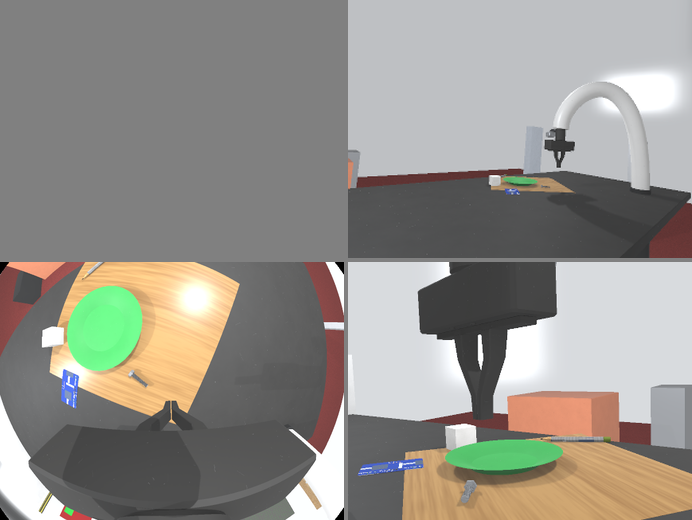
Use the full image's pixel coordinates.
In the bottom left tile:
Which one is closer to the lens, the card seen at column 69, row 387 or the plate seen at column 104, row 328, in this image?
The plate
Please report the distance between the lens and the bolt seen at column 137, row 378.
0.227 meters
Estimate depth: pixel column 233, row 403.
0.257 meters
